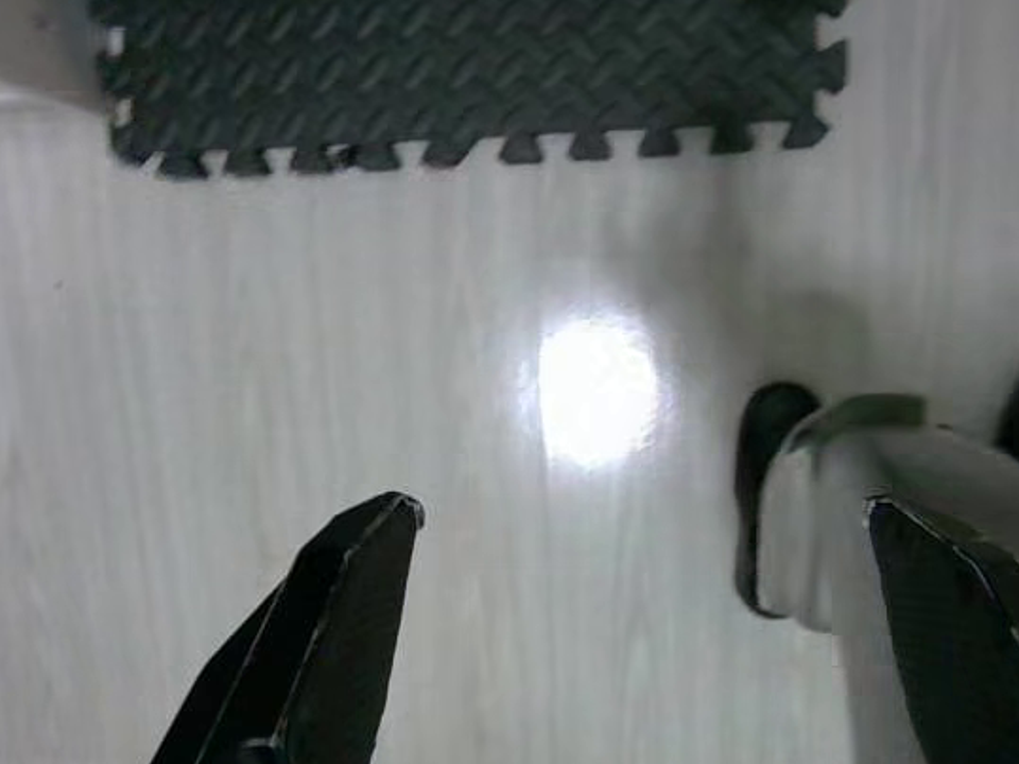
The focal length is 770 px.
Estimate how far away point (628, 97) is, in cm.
57.8
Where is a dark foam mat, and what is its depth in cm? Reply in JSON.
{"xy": [456, 53], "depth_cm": 58.5}
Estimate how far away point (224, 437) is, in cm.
69.6
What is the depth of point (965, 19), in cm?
57.4
